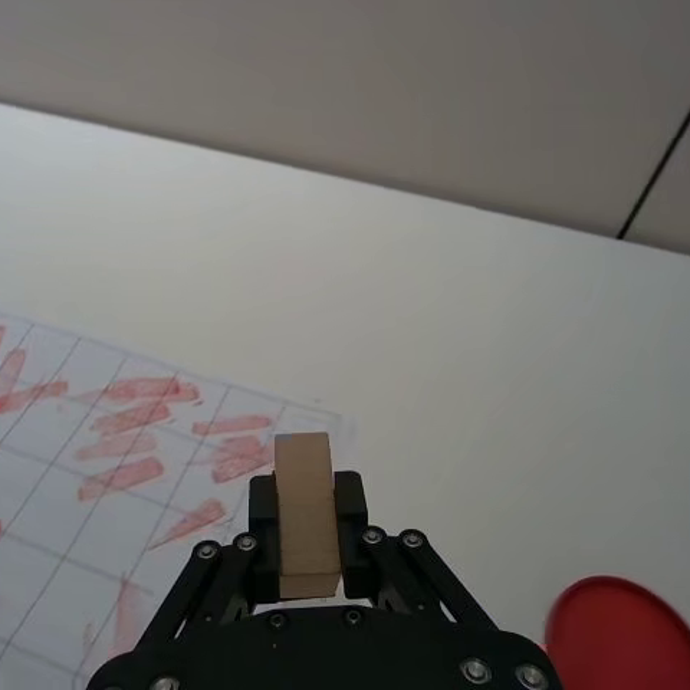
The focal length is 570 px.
Would you say the stamp located at x=304, y=515 or the white counter located at x=436, y=315 is farther from the camera? Answer: The white counter.
I'm curious how long the stamp located at x=304, y=515 is. In centimeters, please. A rough figure will do. Answer: Approx. 5 cm.
How far is the red-marked sheet located at x=48, y=433 from me, looking through this camera in centimeters? A rough figure will do. Answer: Approx. 31 cm.
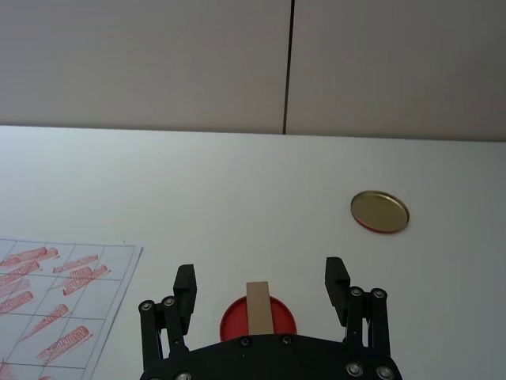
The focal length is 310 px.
Would you say the gold disc located at x=379, y=211 or the stamp located at x=258, y=305 is farther from the camera? Answer: The gold disc.
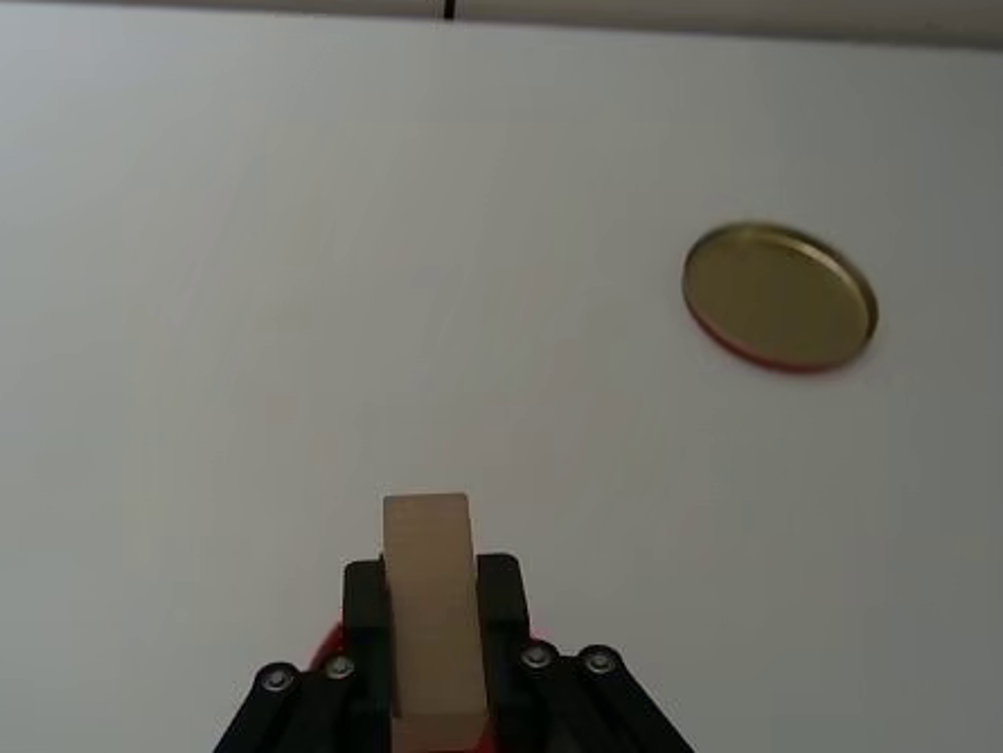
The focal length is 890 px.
Would you say the small light-tan rectangular wooden stamp located at x=429, y=580 or the gold-brown metal disc located at x=776, y=294 is farther from the camera? Answer: The gold-brown metal disc.
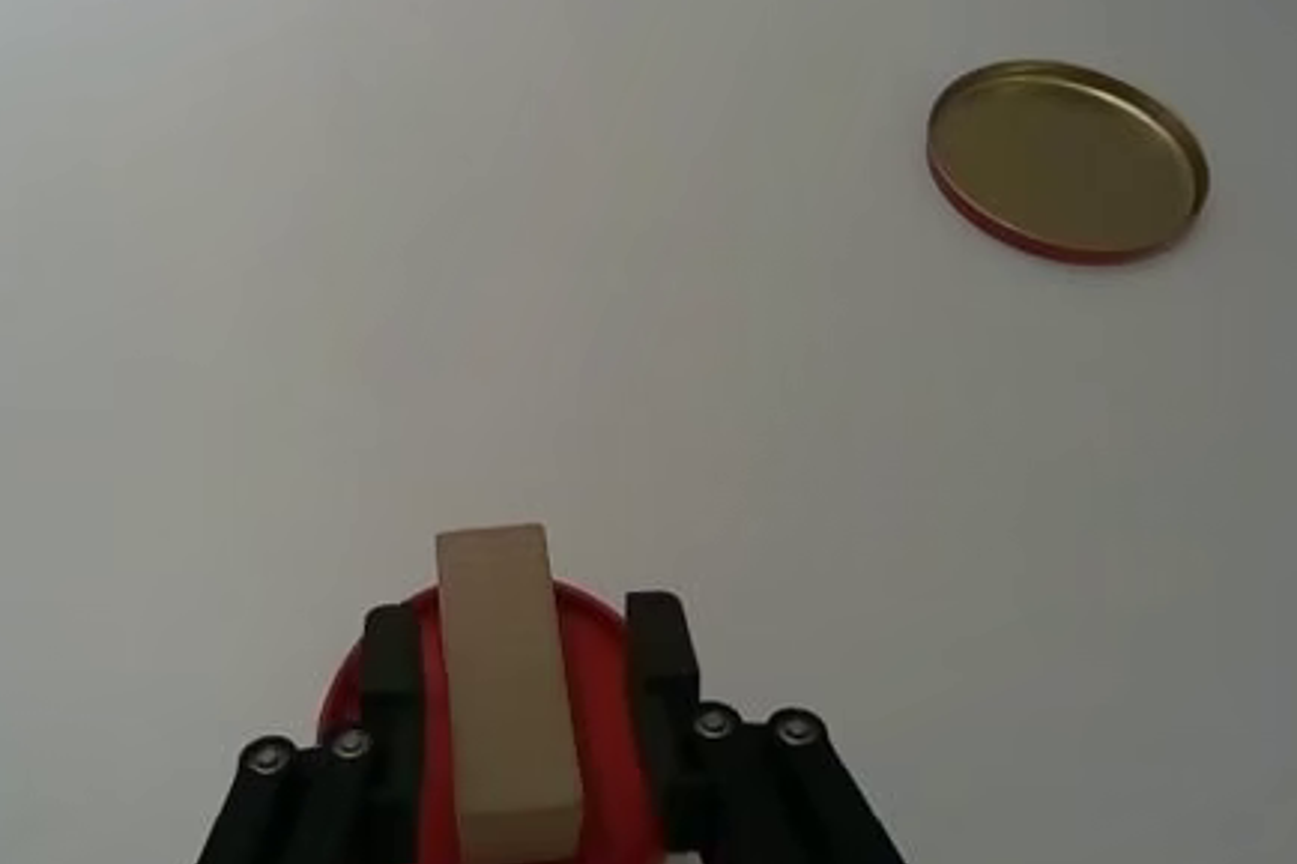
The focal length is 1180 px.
Would you say the stamp located at x=503, y=692 or the shallow gold-brown metal disc located at x=1068, y=162 is farther from the camera? Answer: The shallow gold-brown metal disc.
